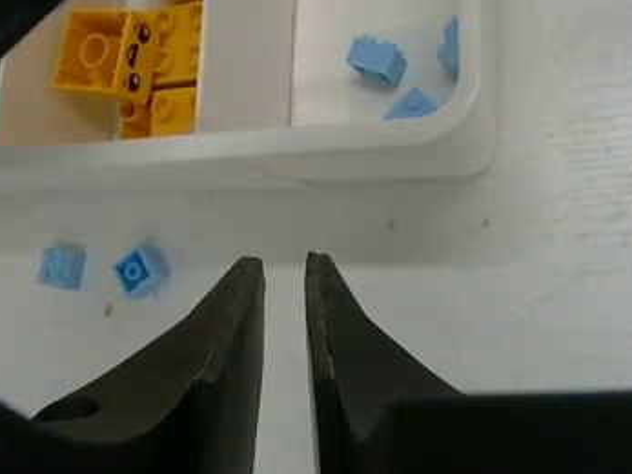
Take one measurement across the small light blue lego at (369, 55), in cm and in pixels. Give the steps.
Physical size ≈ 2.1 cm
Opposite edges: (350, 46), (402, 72)
Size in pixels = √((402 − 350)² + (72 − 46)²) = 58 px
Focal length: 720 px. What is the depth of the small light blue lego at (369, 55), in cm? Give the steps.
Depth = focal length × physical size / size in pixels = 720 × 2.1 / 58 = 26.1 cm
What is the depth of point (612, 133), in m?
0.231
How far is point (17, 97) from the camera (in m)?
0.261
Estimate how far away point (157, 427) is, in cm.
6.5
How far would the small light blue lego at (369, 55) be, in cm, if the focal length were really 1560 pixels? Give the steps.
Depth = focal length × physical size / size in pixels = 1560 × 2.1 / 58 = 56.5 cm
